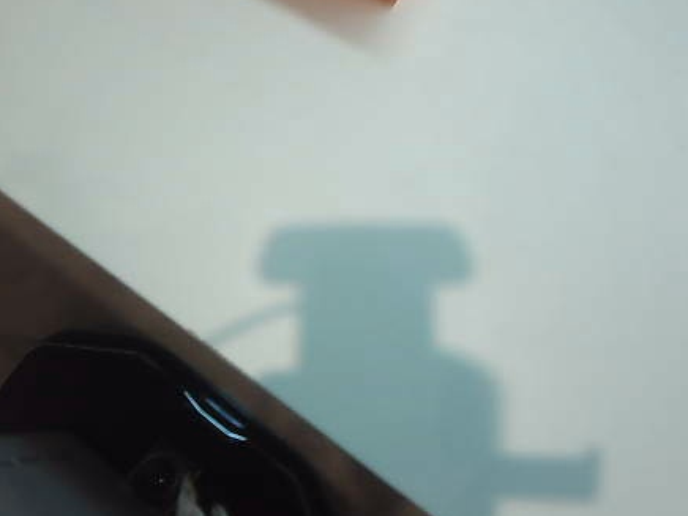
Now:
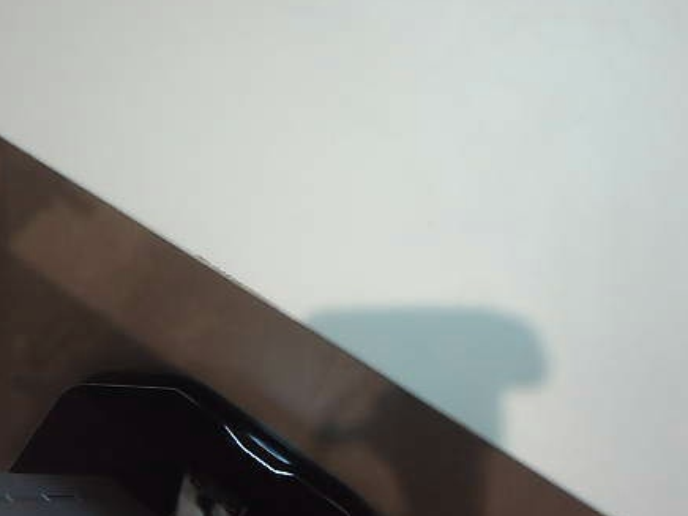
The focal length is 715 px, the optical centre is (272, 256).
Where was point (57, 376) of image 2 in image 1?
[22, 329]
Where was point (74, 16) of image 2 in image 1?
[82, 93]
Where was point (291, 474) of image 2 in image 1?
[243, 438]
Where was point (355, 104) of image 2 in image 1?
[332, 210]
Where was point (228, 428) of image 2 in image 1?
[187, 393]
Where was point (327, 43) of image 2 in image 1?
[311, 150]
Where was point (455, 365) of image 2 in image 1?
[399, 447]
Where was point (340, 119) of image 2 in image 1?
[318, 221]
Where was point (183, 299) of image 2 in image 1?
hidden
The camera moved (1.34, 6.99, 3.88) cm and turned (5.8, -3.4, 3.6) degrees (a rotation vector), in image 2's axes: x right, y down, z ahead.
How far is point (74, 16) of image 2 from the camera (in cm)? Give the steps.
Same point in image 1: (82, 93)
Lens distortion: small
With the camera's turn undone = (82, 93) rotated by (-5.8, 3.4, -3.6) degrees = (122, 180)
Shift in y = 180 - 16 = 164 px
Pixels from centre = 180 - 256 = -76 px
Depth = (focal length · move down - pixels from centre · move ahead) / shift = (715 · 6.99 - (-76) · 3.88) / 164 = (4997.85 - (-294.88)) / 164 = 5292.73 / 164 = 32.3 cm
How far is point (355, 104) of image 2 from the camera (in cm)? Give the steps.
Same point in image 1: (332, 210)
Lens distortion: small
With the camera's turn undone = (332, 210) rotated by (-5.8, 3.4, -3.6) degrees = (374, 277)
Shift in y = 277 - 104 = 173 px
Pixels from centre = 277 - 256 = 21 px
Depth = (focal length · move down - pixels from centre · move ahead) / shift = (715 · 6.99 - 21 · 3.88) / 173 = (4997.85 - 81.48) / 173 = 4916.37 / 173 = 28.4 cm
